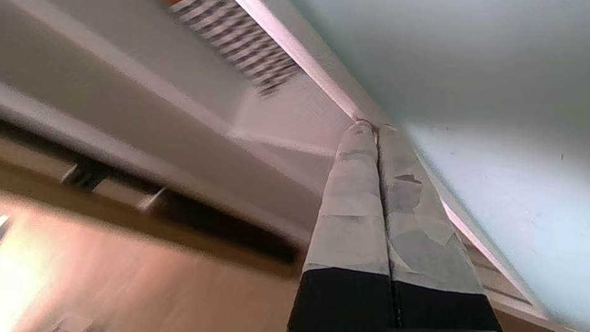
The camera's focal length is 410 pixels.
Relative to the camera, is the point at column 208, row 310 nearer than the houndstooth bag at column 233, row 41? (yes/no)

no

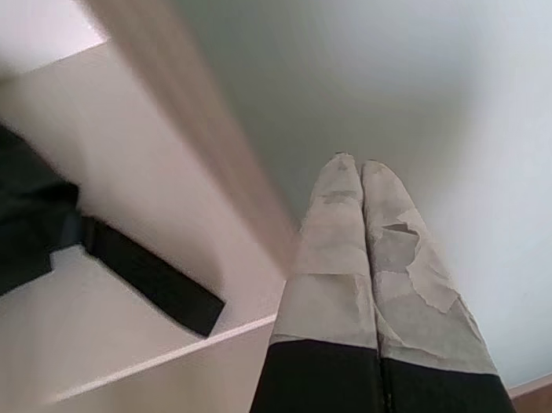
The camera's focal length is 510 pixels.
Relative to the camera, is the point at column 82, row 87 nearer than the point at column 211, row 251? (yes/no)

no

